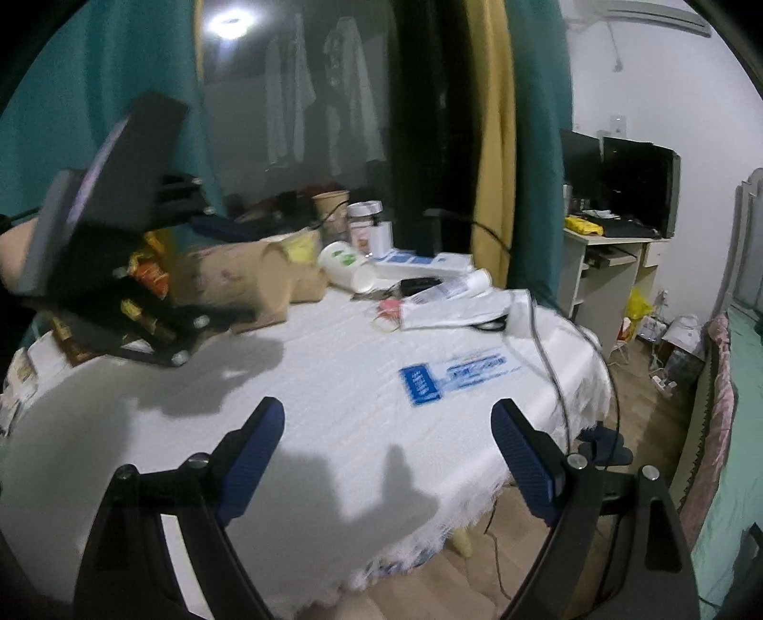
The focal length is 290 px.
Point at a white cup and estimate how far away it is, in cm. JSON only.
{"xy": [348, 270], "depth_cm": 43.6}
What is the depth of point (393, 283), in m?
0.466
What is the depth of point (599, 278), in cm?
108.0
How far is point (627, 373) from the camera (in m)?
1.157
